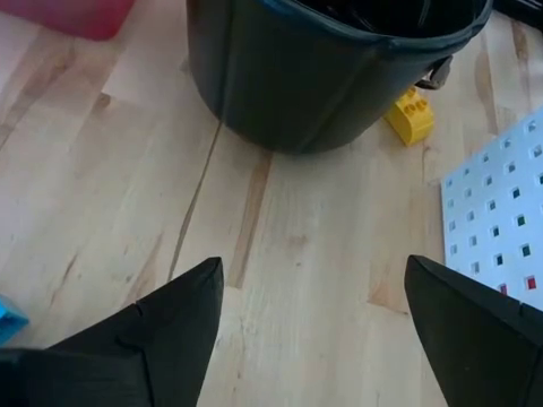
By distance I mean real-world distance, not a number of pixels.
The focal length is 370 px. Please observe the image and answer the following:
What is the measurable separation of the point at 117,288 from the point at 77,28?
0.190 m

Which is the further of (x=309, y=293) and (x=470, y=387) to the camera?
(x=309, y=293)

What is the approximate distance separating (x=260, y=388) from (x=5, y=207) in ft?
0.596

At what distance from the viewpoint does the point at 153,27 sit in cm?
30.0

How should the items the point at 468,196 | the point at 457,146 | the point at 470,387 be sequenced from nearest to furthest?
the point at 470,387, the point at 468,196, the point at 457,146

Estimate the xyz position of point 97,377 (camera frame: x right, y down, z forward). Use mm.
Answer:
(-22, 22, 47)

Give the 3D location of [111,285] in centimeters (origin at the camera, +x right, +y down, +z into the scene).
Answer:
(-9.2, 4.7, 21.3)

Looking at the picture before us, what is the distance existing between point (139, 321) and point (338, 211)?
221 millimetres

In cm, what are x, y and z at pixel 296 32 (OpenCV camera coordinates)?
(1.2, -7.9, 17.0)

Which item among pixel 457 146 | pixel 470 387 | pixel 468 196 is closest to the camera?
pixel 470 387

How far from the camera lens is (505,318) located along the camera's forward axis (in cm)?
6.6

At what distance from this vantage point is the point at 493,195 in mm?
248

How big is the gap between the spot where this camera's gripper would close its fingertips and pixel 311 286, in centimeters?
14.1

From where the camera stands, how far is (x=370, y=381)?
0.229 metres

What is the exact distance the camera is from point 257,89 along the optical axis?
0.708ft

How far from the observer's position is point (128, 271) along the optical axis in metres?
0.219

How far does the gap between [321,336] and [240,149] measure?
0.470ft

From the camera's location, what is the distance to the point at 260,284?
237mm

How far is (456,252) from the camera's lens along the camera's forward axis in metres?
0.269

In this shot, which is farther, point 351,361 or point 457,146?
point 457,146

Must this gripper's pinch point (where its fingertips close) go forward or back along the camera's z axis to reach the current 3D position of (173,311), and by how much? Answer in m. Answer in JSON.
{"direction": "back", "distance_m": 0.038}

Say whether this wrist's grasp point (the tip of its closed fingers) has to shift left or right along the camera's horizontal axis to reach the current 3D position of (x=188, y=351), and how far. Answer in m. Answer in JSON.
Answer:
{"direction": "left", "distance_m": 0.032}

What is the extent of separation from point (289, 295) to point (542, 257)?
0.150m

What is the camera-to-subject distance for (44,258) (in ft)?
0.690

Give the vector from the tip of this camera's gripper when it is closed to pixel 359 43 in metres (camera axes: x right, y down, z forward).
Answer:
(0.026, -0.094, 0.059)

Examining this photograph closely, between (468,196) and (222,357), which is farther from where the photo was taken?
(468,196)

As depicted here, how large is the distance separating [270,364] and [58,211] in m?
0.157
